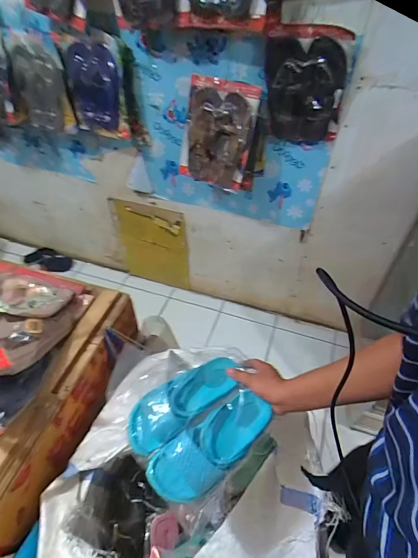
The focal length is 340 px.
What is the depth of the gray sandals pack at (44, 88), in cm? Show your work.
Opposite edges: (25, 33), (50, 131)
Real size ≈ 35.5 cm
Size in pixels = √((50 - 25)² + (131 - 33)²) = 101 px
Distance = focal length · real size / size in pixels = 340 · 35.5 / 101 = 119.5 cm
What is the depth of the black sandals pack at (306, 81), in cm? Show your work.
Opposite edges: (313, 36), (313, 144)
Real size ≈ 32.7 cm
Size in pixels = 144 - 36 = 108 px
Distance = focal length · real size / size in pixels = 340 · 32.7 / 108 = 102.9 cm
